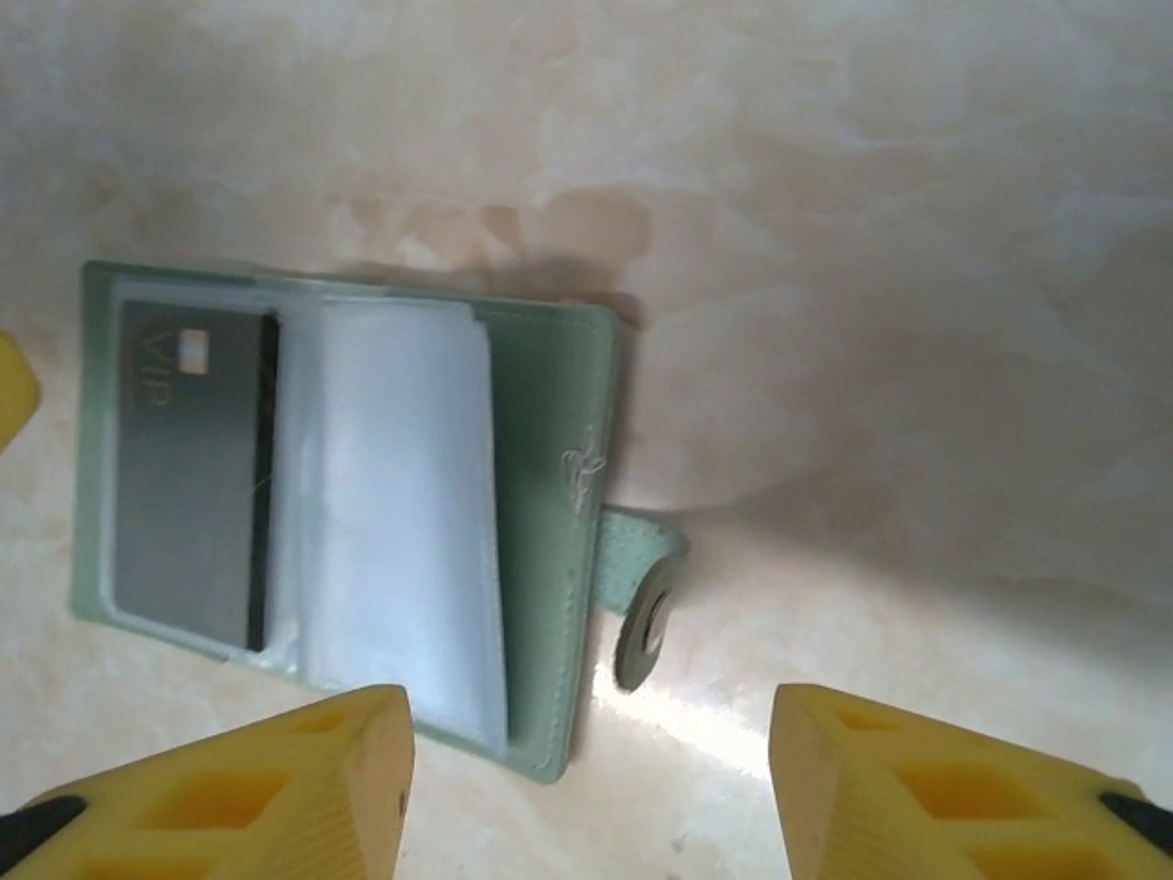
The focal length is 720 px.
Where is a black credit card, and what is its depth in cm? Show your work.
Pixel: (197, 367)
Endpoints: (186, 630), (201, 308)
Size in pixels = sqrt((201 - 186)**2 + (630 - 308)**2) = 322 px
Actual size ~ 8.7 cm
Depth = focal length * actual size / size in pixels = 720 * 8.7 / 322 = 19.5 cm
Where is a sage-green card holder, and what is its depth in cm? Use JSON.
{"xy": [572, 558], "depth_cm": 15.1}
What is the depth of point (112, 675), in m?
0.218
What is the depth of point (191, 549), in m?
0.192
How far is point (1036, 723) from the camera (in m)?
0.127
